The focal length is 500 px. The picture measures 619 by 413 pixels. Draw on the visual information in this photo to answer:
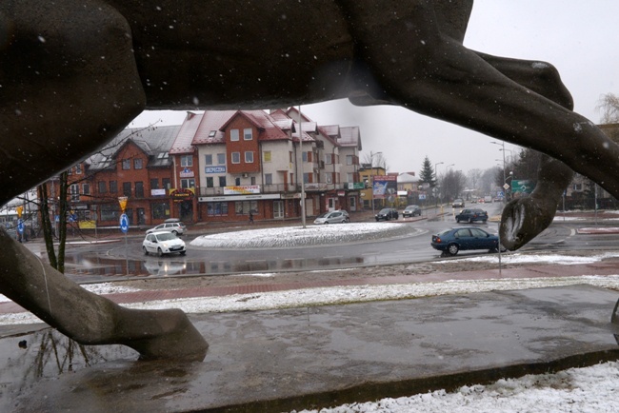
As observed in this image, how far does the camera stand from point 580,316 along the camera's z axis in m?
4.88

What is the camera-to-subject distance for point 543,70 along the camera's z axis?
4.07 metres

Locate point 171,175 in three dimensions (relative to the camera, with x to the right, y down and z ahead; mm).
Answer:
(-15511, -3489, 56875)

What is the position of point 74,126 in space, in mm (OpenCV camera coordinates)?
(-1286, -441, 2764)

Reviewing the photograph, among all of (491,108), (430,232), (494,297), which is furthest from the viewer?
(430,232)

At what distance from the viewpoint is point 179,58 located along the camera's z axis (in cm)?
297

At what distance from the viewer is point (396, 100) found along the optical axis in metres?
3.49

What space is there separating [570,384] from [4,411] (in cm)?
372

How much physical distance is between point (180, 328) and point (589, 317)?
3802 millimetres

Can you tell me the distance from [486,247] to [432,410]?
814 inches

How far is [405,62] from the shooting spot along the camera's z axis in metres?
3.27

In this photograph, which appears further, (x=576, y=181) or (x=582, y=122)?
(x=576, y=181)

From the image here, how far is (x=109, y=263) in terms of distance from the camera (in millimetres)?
26297

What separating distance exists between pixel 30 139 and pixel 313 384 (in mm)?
2265

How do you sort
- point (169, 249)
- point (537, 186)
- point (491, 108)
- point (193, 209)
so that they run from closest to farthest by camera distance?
point (491, 108) < point (537, 186) < point (169, 249) < point (193, 209)

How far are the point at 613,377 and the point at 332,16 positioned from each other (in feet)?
10.1

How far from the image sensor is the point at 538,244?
24.4m

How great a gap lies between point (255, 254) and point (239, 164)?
28.8 meters

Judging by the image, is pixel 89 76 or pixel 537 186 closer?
pixel 89 76

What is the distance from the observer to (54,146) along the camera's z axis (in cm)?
277

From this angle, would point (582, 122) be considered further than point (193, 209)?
No

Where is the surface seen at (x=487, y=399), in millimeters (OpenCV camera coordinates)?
(1136, 1233, 3227)

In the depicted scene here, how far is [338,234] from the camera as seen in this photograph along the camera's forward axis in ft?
103
